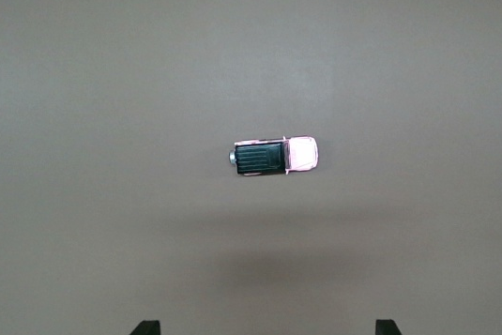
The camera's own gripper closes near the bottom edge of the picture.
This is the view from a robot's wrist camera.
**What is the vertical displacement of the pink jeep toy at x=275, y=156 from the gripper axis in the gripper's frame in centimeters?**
7.6 centimeters up

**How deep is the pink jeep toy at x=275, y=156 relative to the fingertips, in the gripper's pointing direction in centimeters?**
About 37.9 centimeters

